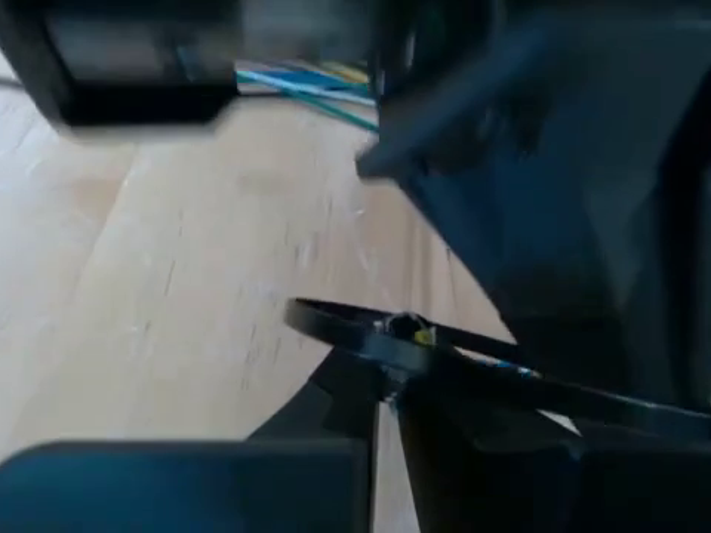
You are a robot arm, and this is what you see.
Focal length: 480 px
the spot at pixel (x=639, y=128)/the spot at pixel (x=236, y=282) closer to camera:
spot at pixel (x=639, y=128)
the spot at pixel (x=83, y=142)/the spot at pixel (x=433, y=477) closer to camera:
spot at pixel (x=433, y=477)
the spot at pixel (x=154, y=302)/the spot at pixel (x=648, y=388) closer to camera:
spot at pixel (x=648, y=388)
the spot at pixel (x=157, y=276) depth estimate (inches):
6.6
est. distance the spot at pixel (x=83, y=142) to the spot at pixel (x=236, y=282) (inches):
3.6
direct distance the spot at pixel (x=157, y=276)–the spot at pixel (x=639, y=128) (inches):
5.9
